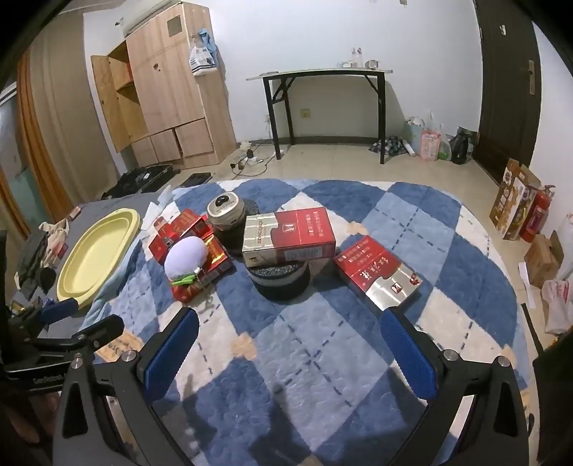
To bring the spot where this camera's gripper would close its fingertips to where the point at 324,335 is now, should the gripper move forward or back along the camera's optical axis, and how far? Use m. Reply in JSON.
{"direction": "forward", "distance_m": 0.088}

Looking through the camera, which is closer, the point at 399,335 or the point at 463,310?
the point at 399,335

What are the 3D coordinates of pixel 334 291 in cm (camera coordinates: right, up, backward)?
(5.1, -5.5, -25.4)

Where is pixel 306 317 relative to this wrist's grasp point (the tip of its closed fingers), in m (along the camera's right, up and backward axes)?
(0.016, -0.044, -0.108)

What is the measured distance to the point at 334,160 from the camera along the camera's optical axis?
1621 mm

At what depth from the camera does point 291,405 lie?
170mm

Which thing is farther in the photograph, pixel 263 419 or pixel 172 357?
pixel 263 419

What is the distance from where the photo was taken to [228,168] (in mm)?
1734

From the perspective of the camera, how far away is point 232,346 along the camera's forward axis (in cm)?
22.4

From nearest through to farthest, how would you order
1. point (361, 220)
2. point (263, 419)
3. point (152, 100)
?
point (263, 419)
point (361, 220)
point (152, 100)

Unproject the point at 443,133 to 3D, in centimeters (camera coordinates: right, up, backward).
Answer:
(134.2, 97.6, -142.1)

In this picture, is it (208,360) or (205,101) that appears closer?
(208,360)

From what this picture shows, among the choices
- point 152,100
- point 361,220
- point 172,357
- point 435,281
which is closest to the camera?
point 172,357

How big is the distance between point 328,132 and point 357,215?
1.83m

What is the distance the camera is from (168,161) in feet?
6.19

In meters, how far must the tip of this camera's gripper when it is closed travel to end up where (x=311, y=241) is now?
0.10

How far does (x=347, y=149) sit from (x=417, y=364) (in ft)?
6.35

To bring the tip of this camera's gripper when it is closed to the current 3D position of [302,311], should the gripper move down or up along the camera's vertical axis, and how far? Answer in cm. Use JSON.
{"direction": "down", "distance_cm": 3.9}

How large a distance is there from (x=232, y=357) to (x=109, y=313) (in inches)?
10.58

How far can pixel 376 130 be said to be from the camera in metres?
1.73

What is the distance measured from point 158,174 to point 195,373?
1981 mm

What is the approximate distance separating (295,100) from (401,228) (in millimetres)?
1883

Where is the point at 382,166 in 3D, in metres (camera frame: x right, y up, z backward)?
(0.680, 0.580, -1.485)

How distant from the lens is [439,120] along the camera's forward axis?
1.45 metres

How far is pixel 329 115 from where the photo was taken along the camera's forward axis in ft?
5.70

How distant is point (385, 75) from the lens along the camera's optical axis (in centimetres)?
133.0

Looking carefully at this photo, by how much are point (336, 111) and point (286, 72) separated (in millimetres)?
679
